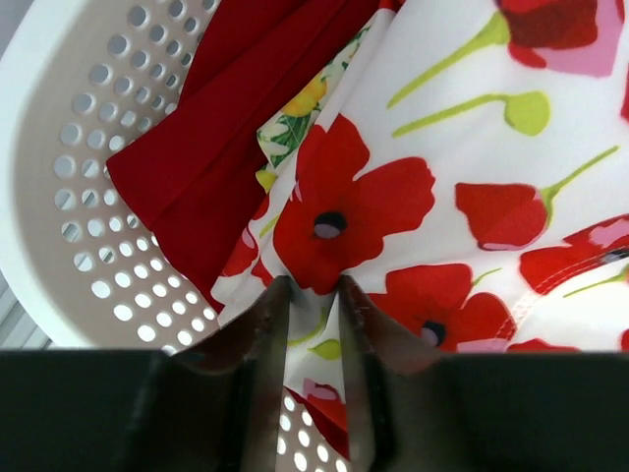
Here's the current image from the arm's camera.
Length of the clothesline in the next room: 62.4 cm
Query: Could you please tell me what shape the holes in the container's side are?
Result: The holes are round or oval.
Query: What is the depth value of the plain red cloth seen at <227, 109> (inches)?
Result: About 6.0 inches
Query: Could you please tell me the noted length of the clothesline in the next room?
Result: The noted length of the clothesline is 62.4 cm.
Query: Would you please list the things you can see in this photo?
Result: I can see a white perforated basket, a white fabric with a red floral print, a plain red fabric, a bit of fabric with yellow and green patterning, and the dark gripper.
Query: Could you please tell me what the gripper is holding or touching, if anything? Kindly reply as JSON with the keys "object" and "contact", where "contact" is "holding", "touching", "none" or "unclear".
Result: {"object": "white fabric with red flowers", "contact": "unclear"}
